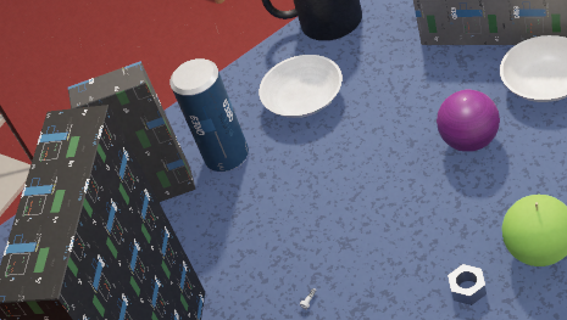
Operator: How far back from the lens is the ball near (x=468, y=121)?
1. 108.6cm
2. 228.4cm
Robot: 1.
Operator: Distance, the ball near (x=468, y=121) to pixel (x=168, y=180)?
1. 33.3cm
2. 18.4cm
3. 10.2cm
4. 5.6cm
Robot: 1.
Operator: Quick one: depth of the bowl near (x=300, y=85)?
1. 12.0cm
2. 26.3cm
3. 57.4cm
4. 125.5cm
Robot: 4.
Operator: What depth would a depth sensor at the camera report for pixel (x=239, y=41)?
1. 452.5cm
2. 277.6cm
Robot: 2.
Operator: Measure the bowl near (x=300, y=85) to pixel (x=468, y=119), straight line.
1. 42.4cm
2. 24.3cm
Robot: 2.
